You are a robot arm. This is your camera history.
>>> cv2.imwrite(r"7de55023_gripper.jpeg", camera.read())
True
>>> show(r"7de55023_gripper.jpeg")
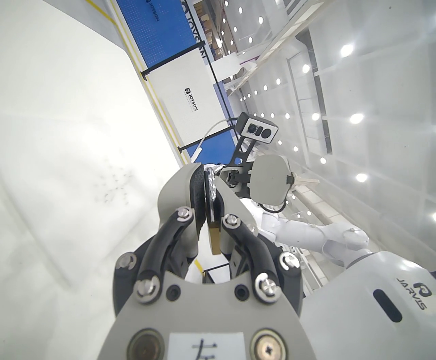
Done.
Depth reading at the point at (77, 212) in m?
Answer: 0.20 metres.
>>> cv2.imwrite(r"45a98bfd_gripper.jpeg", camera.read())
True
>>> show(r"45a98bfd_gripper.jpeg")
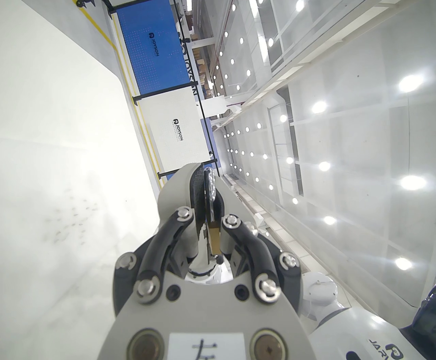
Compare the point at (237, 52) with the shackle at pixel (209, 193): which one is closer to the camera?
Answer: The shackle at pixel (209, 193).
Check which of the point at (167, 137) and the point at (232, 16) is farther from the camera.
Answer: The point at (232, 16).
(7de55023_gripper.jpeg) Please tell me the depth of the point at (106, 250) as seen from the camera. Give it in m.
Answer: 0.23 metres.
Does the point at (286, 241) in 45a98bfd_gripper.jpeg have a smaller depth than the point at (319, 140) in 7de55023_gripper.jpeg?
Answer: No.
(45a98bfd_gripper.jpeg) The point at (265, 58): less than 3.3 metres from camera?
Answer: No.
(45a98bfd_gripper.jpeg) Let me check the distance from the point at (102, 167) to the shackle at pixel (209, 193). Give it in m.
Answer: 0.34 metres.
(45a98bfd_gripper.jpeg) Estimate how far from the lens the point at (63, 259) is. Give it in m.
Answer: 0.21 metres.
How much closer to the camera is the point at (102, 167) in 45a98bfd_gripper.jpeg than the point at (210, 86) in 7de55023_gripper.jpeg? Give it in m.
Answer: 2.39 metres.
